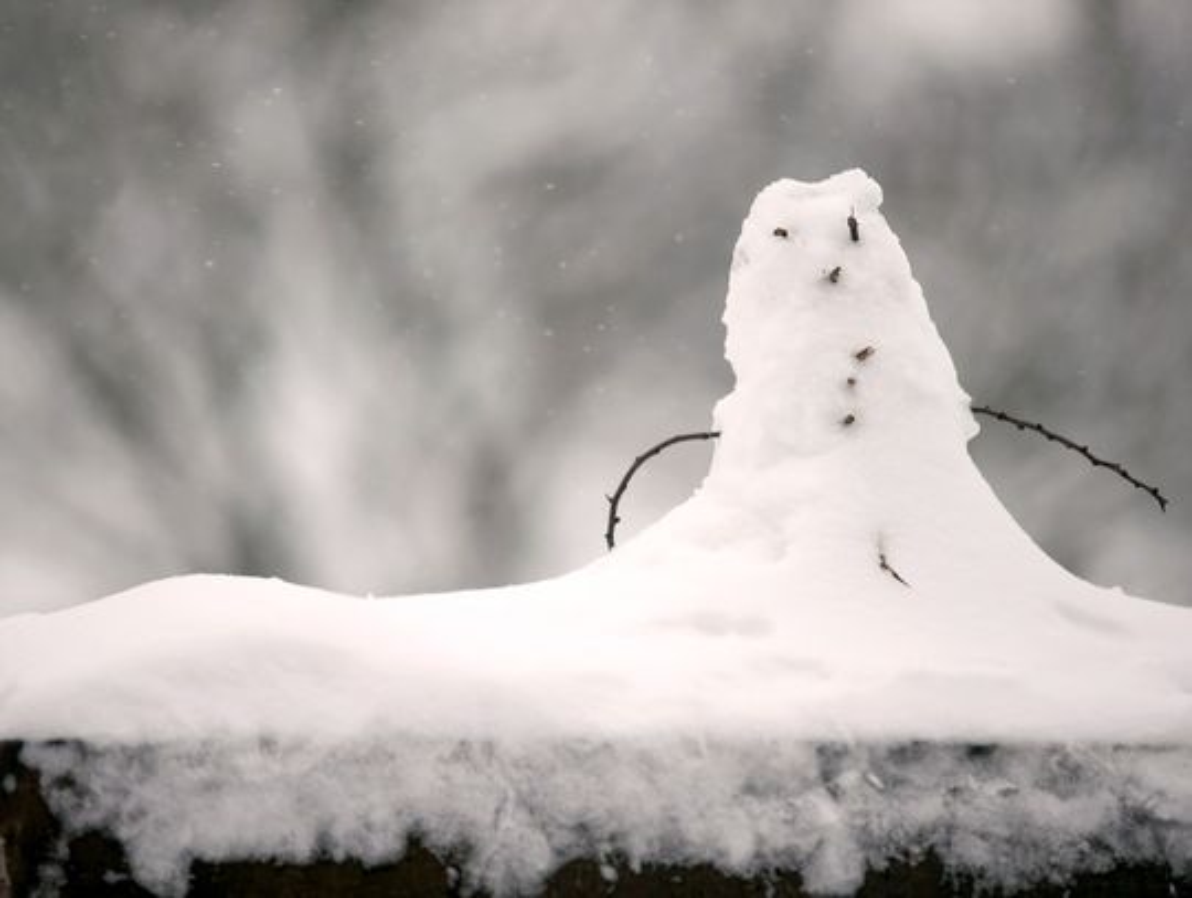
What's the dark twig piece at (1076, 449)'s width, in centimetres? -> 0.3 centimetres
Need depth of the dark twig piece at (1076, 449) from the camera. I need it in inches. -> 18.8 inches
